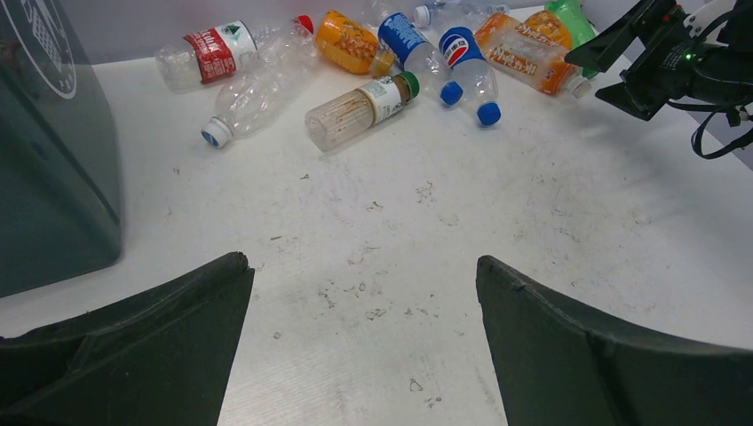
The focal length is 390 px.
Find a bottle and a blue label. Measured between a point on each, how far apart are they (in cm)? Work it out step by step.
Bottle: at (364, 106), depth ≈ 49.4 cm
Blue label: at (400, 37), depth ≈ 57.6 cm
Offset in the image plane ≈ 13.9 cm
Depth offset = 57.6 - 49.4 = 8.2 cm
Total distance = √(offset in the image plane² + depth offset²) = √(13.9² + 8.2²) = 16.1 cm
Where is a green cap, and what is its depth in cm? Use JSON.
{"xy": [406, 74], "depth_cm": 53.6}
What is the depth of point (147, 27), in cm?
52.7
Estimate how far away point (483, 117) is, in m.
0.545
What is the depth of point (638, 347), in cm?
6.2
